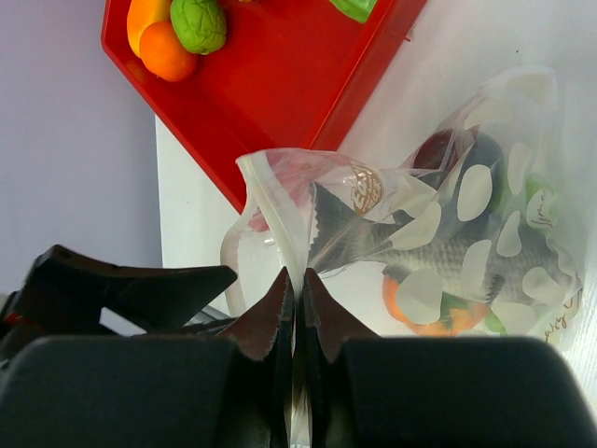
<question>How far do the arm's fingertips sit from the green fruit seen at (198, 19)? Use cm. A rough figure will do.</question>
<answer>~41 cm.</answer>
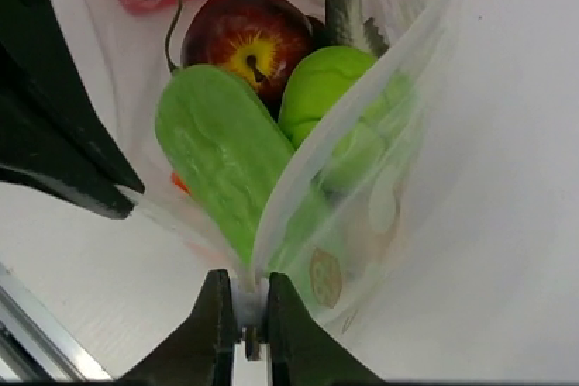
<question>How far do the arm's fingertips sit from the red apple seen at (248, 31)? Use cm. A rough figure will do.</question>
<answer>~18 cm.</answer>
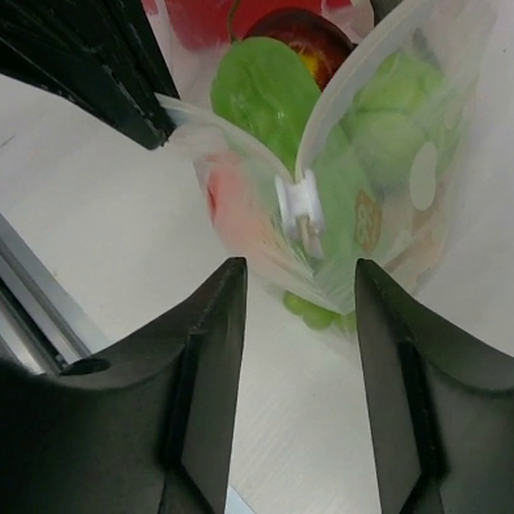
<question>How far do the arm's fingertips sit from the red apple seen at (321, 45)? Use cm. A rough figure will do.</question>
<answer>~16 cm.</answer>
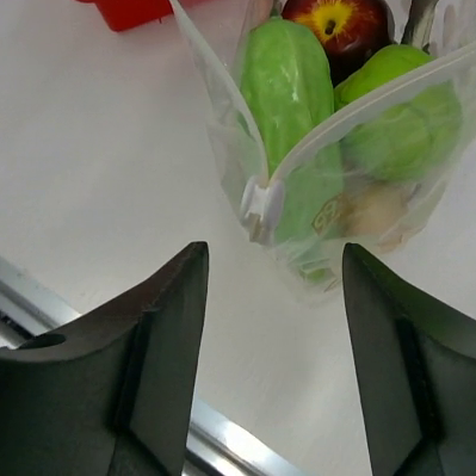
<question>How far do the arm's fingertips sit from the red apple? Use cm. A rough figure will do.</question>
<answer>~19 cm.</answer>
